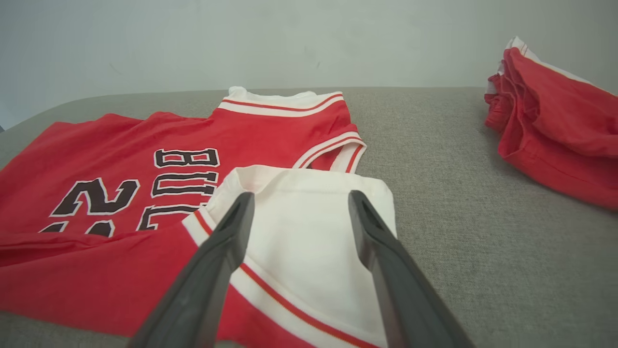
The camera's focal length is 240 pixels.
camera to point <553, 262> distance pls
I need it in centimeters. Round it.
13 centimeters
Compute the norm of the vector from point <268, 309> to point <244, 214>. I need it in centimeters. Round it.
5 centimeters
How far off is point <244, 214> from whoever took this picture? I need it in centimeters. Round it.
9 centimeters
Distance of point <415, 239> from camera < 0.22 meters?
yes
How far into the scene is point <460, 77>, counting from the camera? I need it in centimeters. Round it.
47 centimeters
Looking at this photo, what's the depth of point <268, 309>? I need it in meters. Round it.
0.11 meters
